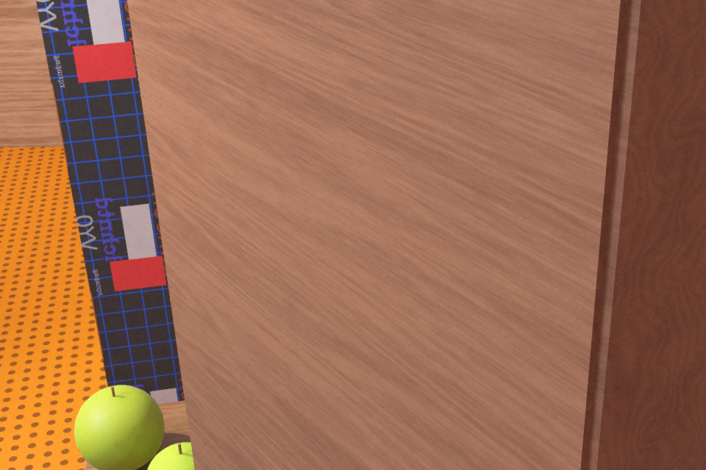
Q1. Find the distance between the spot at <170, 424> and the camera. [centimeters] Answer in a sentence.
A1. The distance from the camera to the spot at <170, 424> is 98.8 centimetres.

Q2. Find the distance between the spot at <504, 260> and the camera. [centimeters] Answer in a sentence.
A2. The distance from the camera to the spot at <504, 260> is 40.4 centimetres.

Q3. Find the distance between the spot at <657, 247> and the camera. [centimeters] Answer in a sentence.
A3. The distance from the camera to the spot at <657, 247> is 37.0 centimetres.

